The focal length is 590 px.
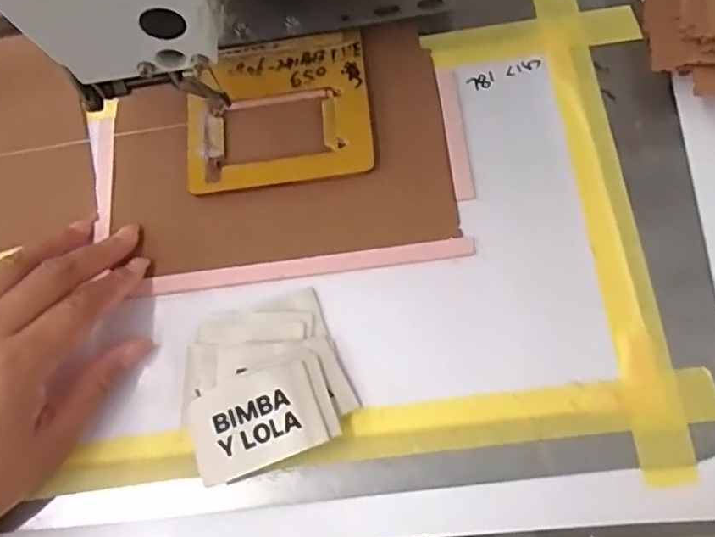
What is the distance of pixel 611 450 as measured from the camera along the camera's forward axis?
269mm

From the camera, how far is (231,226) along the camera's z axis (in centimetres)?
32.8

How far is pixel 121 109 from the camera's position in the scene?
0.360 meters

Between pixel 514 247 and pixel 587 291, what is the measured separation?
0.137 ft

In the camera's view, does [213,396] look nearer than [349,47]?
Yes

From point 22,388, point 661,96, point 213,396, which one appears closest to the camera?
point 22,388

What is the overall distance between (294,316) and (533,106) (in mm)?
177

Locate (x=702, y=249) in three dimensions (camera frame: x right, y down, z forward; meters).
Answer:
(0.171, -0.009, 0.294)

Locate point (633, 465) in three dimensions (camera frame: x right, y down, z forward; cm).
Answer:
(12.3, 8.8, 26.5)

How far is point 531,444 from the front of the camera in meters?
0.274

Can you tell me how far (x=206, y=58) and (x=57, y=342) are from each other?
14.3 cm

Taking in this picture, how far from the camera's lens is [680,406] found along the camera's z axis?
10.65 inches

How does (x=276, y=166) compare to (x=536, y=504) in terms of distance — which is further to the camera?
(x=276, y=166)

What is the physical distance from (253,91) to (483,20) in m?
0.144

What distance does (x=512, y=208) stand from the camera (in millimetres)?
315

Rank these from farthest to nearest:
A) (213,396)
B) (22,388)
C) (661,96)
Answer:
(661,96) > (213,396) > (22,388)

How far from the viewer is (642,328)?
0.929 feet

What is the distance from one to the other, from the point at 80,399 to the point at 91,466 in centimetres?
3.5

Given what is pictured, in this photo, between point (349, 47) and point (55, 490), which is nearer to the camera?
point (55, 490)

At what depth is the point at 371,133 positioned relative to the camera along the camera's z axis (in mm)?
332

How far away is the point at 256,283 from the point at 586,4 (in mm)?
254

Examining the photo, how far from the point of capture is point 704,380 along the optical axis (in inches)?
10.74

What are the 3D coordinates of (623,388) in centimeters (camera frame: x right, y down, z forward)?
(12.3, 5.6, 27.6)
